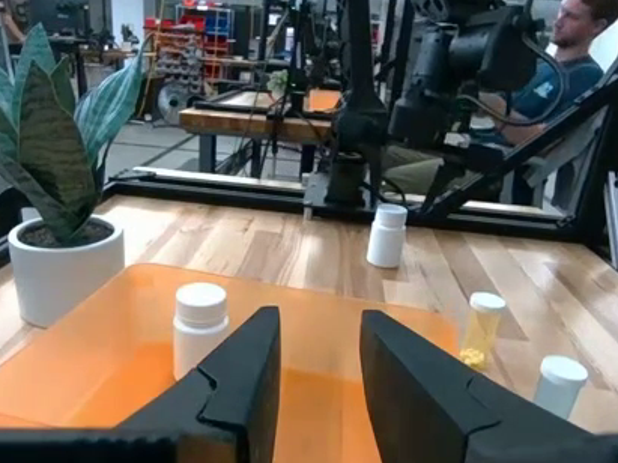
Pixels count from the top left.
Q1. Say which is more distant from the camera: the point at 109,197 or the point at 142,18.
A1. The point at 142,18.

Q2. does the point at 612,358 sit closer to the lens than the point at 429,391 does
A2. No.

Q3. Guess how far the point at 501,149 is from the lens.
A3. That's 21.0 inches.

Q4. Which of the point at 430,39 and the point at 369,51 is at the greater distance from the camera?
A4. The point at 369,51 is further.

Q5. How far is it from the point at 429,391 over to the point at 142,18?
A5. 191.8 inches

